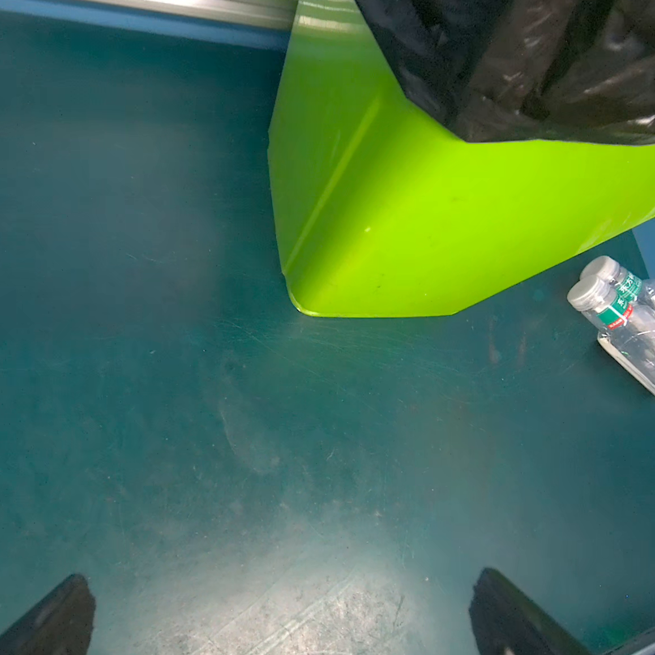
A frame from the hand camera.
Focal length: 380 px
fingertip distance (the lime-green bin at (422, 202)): 20.3 centimeters
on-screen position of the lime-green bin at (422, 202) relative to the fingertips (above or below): above
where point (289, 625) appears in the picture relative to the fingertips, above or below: below
